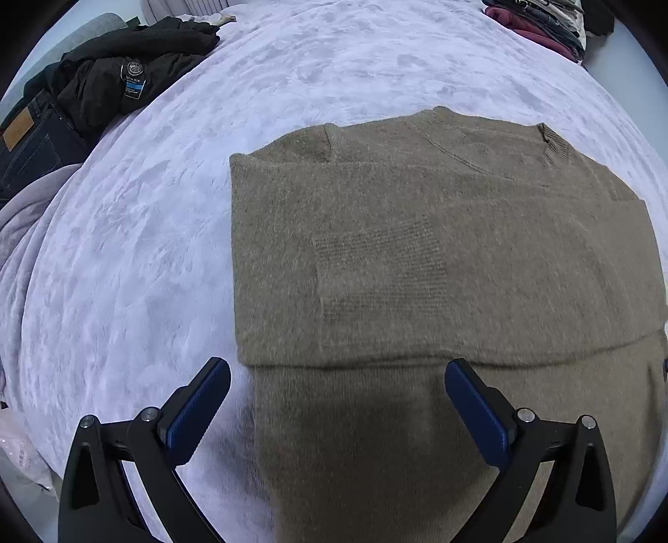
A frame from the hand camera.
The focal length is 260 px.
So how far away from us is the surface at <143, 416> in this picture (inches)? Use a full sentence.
Measured from the camera, the surface at <143, 416> is 2.7 in away.
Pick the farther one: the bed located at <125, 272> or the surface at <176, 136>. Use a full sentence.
Out of the bed located at <125, 272> and the surface at <176, 136>, the one further from the camera is the surface at <176, 136>.
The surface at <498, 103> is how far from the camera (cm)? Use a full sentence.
The estimated depth of the surface at <498, 103> from the camera is 18.5 cm.
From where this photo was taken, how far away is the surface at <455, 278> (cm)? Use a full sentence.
The surface at <455, 278> has a depth from the camera of 13.6 cm.
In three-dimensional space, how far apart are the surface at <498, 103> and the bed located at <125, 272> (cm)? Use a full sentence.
The 3D distance between the surface at <498, 103> and the bed located at <125, 272> comes to 41.7 cm.
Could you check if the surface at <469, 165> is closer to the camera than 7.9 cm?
no
